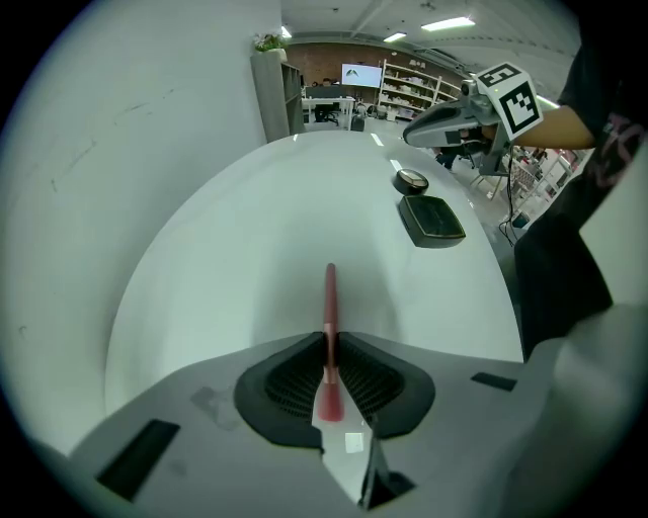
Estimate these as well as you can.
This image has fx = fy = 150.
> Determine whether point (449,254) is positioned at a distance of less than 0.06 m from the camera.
no
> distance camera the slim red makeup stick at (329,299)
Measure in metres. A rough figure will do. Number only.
0.12
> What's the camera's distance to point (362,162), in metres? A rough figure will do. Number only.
0.23
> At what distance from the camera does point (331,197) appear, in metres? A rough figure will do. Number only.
0.18
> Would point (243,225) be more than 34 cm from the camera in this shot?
no
